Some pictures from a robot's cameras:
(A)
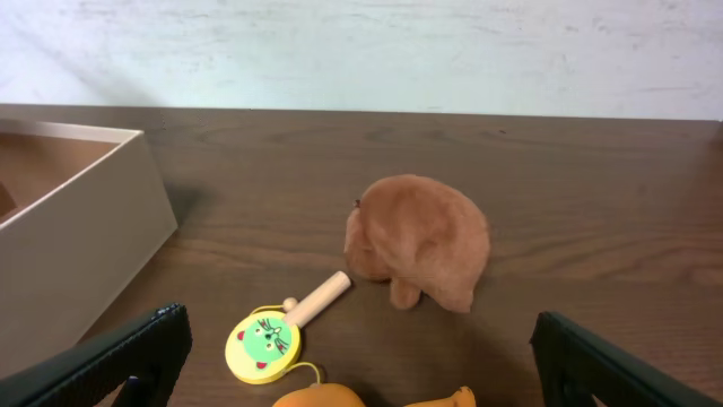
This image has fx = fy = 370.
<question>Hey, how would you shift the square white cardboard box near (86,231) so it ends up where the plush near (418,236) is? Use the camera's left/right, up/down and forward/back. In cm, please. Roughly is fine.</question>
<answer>Right: 23 centimetres, down: 0 centimetres, back: 0 centimetres</answer>
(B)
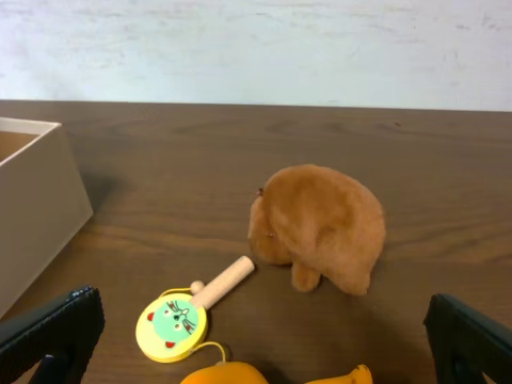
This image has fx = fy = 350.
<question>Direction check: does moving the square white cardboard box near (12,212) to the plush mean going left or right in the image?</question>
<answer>Right</answer>
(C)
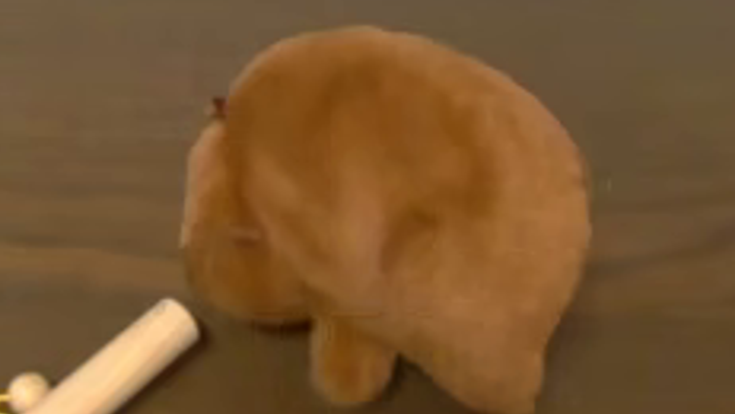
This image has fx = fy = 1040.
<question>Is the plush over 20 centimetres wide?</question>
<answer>No</answer>
